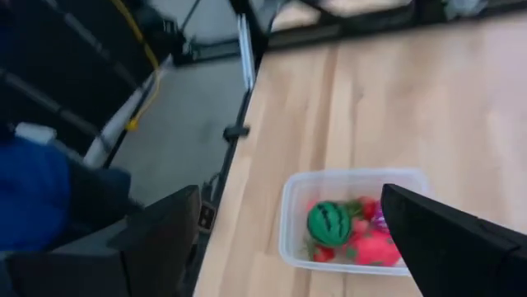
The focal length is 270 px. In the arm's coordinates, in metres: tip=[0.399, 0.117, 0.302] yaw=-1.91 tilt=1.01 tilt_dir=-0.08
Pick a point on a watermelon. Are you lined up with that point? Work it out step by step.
Watermelon: pixel (328, 217)
Where the gripper would land if lowered vertically: (364, 288)
Error right in the picture ≈ -0.021 m
Error up in the picture ≈ 0.072 m
Picture right, in the arm's axes = (cos(yaw), sin(yaw)) = (cos(-1.91), sin(-1.91)) = (-0.333, -0.943)
Picture up, in the arm's axes = (-sin(yaw), cos(yaw)) = (0.943, -0.333)
Move = error right * picture right + error up * picture up = -0.021 * (-0.333, -0.943) + 0.072 * (0.943, -0.333) = (0.075, -0.004) m
New position = tip + move = (0.399, 0.117) + (0.075, -0.004) = (0.474, 0.113) m
Distance to move = sqrt(0.075^2 + (-0.004)^2) = 0.075 m
Lined up (within 0.02 m)? 0.075 >= 0.02, so no
